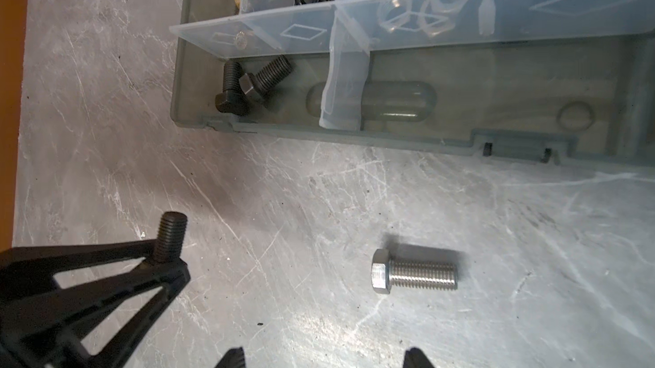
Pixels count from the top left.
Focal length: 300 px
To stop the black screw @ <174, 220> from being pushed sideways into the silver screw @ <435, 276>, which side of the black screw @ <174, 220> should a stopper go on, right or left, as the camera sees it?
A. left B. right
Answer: B
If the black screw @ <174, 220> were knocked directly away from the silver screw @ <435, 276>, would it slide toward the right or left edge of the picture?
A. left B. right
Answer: A
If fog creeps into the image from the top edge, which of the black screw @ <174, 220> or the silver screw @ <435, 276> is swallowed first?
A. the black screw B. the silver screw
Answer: A
